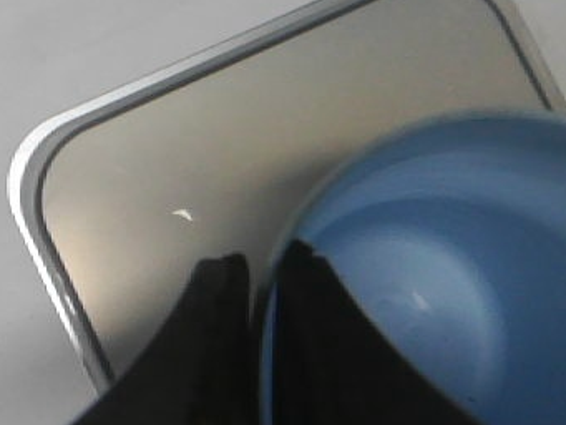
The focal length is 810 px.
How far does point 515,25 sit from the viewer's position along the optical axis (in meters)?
0.22

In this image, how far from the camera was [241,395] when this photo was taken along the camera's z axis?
10.8cm

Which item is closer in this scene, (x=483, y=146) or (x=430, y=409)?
(x=430, y=409)

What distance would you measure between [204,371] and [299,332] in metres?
0.01

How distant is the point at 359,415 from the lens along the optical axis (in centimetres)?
7.8

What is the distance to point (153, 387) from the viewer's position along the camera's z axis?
0.277ft

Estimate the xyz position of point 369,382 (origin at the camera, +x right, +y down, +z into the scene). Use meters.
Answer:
(0.009, 0.017, 0.085)

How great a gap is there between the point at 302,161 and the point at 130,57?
0.216 feet

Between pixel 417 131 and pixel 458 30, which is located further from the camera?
pixel 458 30

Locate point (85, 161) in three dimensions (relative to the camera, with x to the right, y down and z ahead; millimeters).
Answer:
(-48, -12, 195)

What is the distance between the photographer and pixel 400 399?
8.2cm

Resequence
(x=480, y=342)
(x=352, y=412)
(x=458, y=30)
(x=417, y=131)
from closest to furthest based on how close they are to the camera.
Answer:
(x=352, y=412)
(x=417, y=131)
(x=480, y=342)
(x=458, y=30)

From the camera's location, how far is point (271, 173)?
20.4cm

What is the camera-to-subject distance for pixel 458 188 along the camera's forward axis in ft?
0.59

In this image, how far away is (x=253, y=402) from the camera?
114mm

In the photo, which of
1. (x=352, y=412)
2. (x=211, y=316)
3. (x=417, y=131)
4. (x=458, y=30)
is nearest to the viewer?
(x=352, y=412)

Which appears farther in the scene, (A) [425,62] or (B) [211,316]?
(A) [425,62]

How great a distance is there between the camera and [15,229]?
0.23 meters

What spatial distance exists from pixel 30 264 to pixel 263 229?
2.77 inches

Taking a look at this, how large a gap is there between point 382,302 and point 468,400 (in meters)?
0.03

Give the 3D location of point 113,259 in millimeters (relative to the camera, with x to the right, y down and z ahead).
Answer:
(-40, 11, 196)

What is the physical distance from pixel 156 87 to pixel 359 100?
52 mm

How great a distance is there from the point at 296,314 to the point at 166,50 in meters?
0.15
